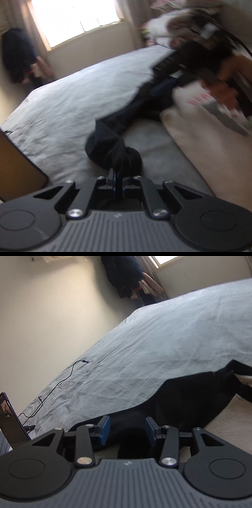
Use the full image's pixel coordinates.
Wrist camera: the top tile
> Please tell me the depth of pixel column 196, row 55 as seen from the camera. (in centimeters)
17.3 cm
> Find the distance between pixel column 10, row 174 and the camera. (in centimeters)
14.4 cm
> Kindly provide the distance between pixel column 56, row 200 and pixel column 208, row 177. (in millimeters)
165 mm
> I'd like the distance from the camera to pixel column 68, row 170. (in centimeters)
23.1 cm
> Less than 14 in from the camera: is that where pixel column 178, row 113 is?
yes
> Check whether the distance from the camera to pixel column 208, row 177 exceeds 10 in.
no
